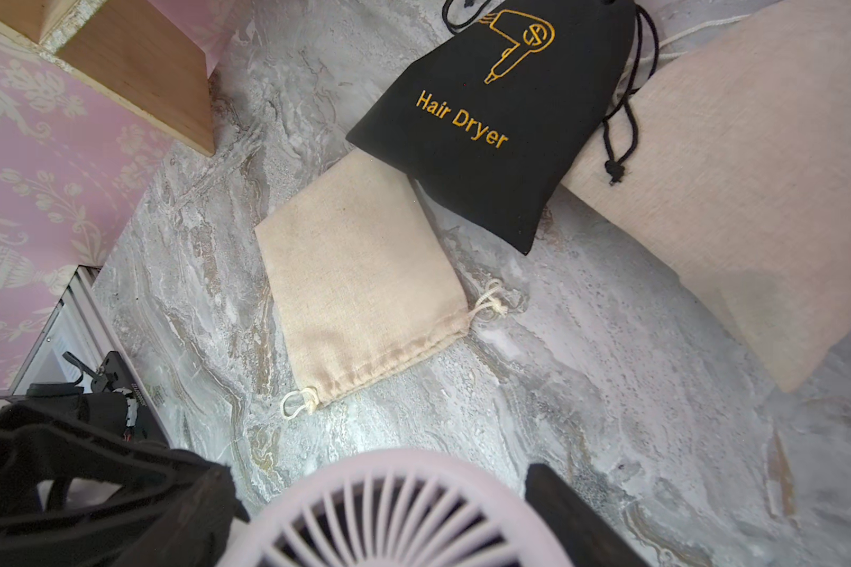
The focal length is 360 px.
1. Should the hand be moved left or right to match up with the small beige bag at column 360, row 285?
Relative to the gripper, the small beige bag at column 360, row 285 is on the left.
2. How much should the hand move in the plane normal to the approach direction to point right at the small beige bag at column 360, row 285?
In gripper coordinates, pointing the fingers straight at the small beige bag at column 360, row 285 calls for a shift of 1.8 cm to the left and 9.0 cm down.
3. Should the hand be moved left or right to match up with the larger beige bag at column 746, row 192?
Relative to the gripper, the larger beige bag at column 746, row 192 is on the right.
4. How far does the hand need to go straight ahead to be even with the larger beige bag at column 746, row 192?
Ignoring sideways offset, the larger beige bag at column 746, row 192 is ahead of the fingertips along the tool axis by 15.2 cm.
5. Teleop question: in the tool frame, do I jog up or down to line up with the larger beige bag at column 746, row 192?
To aim directly at the larger beige bag at column 746, row 192, the end effector must shift, in its own frame, up.
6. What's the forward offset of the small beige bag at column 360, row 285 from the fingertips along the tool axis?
The forward distance from the fingertips along the approach axis to the small beige bag at column 360, row 285 is 29.0 cm.
